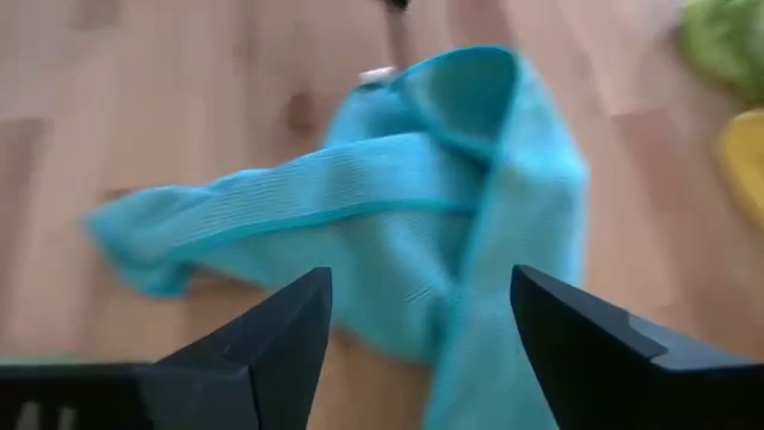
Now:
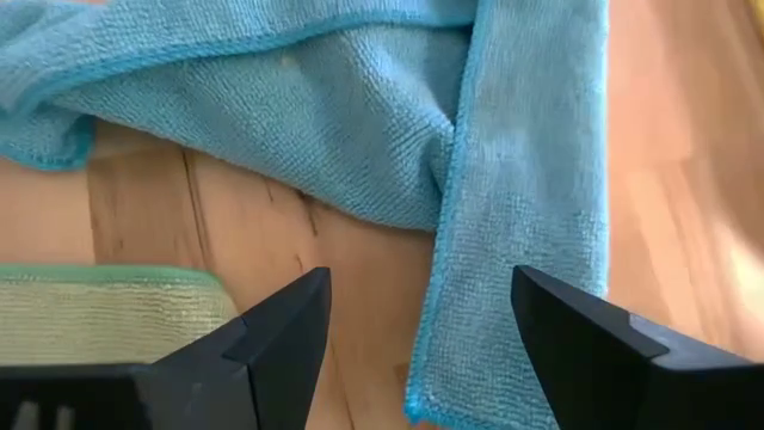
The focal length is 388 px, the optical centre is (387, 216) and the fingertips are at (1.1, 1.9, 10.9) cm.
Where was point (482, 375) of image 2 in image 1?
out of view
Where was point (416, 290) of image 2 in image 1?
[416, 410]
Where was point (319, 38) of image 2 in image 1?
[356, 218]
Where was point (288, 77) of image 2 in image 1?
[331, 244]
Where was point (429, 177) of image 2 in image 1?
[431, 327]
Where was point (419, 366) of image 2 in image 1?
out of view
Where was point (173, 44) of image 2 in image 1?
[254, 223]
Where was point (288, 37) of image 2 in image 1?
[333, 217]
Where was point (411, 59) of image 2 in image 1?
[423, 234]
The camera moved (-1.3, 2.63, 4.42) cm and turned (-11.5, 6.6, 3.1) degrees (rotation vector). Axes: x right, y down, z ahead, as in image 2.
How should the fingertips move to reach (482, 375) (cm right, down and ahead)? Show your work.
In image 1: out of view, so can't triangulate
Depth by eye: about 12.1 cm
Right of the camera = (x - centre x) * depth / focal length = (482 - 387) * 12.1 / 388 = 3.0 cm
Down from the camera = (y - centre y) * depth / focal length = (375 - 216) * 12.1 / 388 = 5.0 cm
From the fingertips = (right, down, depth) - fingertips = (3.0, 5.0, 12.1) - (1.1, 1.9, 10.9) = (1.9, 3.1, 1.2) cm
Is that point where the fingertips would close? no
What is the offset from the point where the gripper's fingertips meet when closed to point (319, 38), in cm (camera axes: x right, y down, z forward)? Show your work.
In image 1: (356, 218)
Lens distortion: small
Corrected for the turn = (356, 218) rotated by (11.5, -6.6, -3.1) degrees = (307, 141)
Parallax in y = 141 - 38 = 103 px
Pixels from centre = 141 - 216 = -75 px
Depth = (focal length * move down - pixels from centre * move ahead) / parallax = (388 * 2.63 - (-75) * 4.42) / 103 = (1020.44 - (-331.5)) / 103 = 1351.94 / 103 = 13.1 cm
Right of the camera = (x - centre x) * depth / focal length = (319 - 387) * 13.1 / 388 = -2.3 cm
Down from the camera = (y - centre y) * depth / focal length = (38 - 216) * 13.1 / 388 = -6.0 cm
From the fingertips = (right, down, depth) - fingertips = (-2.3, -6.0, 13.1) - (1.1, 1.9, 10.9) = (-3.4, -7.9, 2.2) cm
Is that point where the fingertips would close? no
